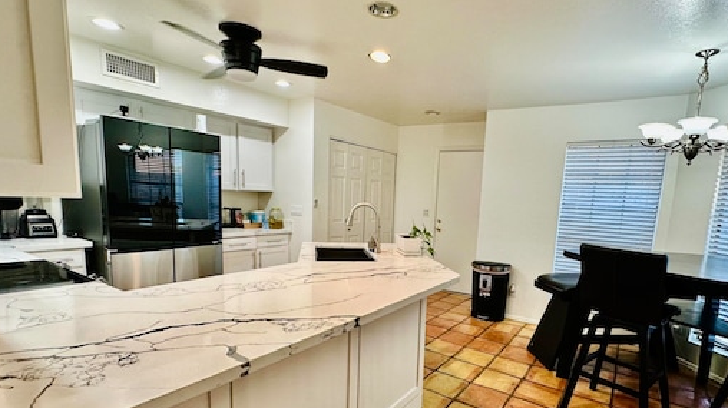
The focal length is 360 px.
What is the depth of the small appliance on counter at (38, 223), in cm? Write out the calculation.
Edge pixels: (18, 224), (56, 224)
Actual size ≈ 29.3 cm
Size in the image = 56 − 18 = 38 px
Depth = focal length × actual size / size in the image = 360 × 29.3 / 38 = 277.6 cm
